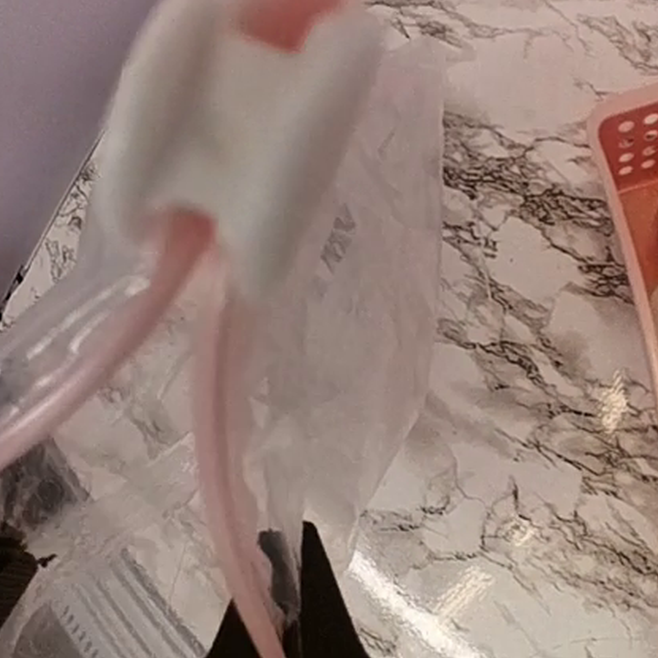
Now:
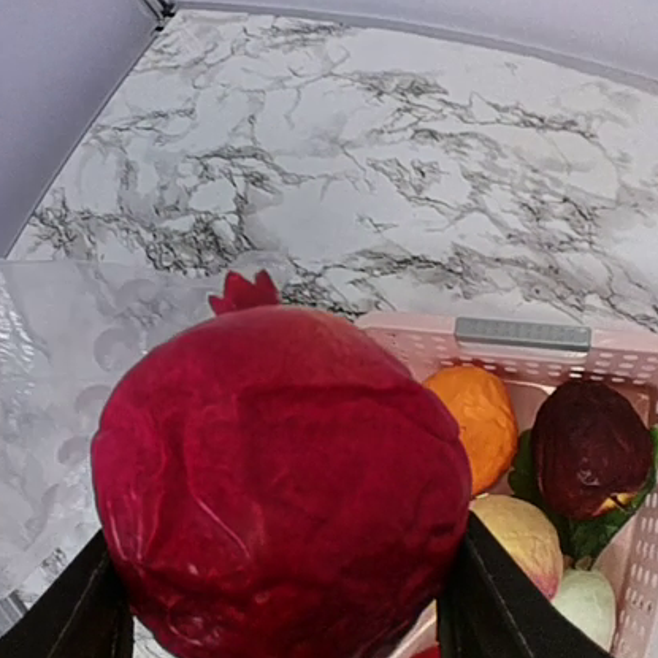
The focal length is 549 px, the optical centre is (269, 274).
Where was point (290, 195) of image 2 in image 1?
[484, 50]
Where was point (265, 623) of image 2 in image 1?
moved
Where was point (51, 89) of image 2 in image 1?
out of view
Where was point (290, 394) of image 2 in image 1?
moved
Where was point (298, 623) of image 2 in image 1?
moved
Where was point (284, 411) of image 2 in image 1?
moved
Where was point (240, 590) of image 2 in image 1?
moved
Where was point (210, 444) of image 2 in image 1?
moved
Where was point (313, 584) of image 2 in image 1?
moved
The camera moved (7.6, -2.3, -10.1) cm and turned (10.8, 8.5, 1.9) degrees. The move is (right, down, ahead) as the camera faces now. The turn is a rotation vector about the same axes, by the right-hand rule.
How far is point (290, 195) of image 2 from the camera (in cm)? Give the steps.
Same point in image 1: (484, 50)
Lens distortion: too large to triangulate
Estimated depth ~ 49.7 cm
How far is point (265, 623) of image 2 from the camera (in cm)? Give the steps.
Same point in image 1: it moved, so can't triangulate
Estimated depth ~ 6.3 cm
